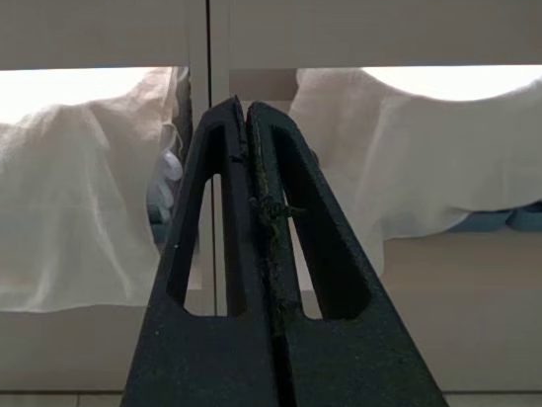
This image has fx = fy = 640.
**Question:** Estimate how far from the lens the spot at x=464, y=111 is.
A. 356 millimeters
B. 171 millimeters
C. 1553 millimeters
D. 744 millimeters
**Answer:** D

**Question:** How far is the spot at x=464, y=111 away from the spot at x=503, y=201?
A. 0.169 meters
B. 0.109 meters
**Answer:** A

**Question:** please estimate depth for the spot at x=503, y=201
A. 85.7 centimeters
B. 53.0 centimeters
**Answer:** A

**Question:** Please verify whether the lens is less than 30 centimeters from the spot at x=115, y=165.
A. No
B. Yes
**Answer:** A

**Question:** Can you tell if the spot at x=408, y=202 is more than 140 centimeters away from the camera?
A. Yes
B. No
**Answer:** B

